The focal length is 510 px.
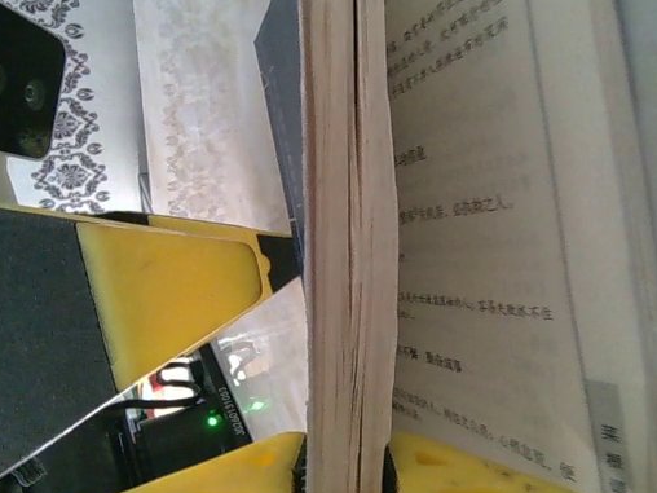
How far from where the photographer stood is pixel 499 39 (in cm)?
10.0

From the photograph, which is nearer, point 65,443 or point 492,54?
point 492,54

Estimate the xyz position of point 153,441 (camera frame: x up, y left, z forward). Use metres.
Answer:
(-0.137, 0.123, 0.355)

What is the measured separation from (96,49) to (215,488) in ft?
1.636

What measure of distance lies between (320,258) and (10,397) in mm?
71

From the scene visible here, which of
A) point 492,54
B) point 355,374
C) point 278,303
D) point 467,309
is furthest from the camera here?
point 278,303

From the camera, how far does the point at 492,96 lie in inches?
4.10

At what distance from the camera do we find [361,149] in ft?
0.267

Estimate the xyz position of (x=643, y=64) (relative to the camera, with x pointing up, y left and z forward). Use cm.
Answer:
(2.8, -4.8, 7.6)

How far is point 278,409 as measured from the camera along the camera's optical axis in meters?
0.284

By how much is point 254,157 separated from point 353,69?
161mm

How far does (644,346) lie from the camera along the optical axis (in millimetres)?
84

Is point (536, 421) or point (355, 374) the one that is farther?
point (536, 421)

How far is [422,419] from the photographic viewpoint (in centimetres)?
15.1

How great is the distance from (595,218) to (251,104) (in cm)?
17.0

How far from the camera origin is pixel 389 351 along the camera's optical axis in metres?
0.084

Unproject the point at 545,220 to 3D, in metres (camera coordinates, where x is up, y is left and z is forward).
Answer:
(0.005, -0.042, 0.098)

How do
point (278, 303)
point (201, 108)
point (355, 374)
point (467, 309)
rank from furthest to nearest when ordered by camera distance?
point (201, 108) > point (278, 303) > point (467, 309) > point (355, 374)

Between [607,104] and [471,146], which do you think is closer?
[607,104]

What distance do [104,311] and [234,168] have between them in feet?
0.570

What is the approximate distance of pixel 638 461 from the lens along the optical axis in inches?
3.51

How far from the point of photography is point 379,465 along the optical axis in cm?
8.1

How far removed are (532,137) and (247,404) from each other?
0.294 metres
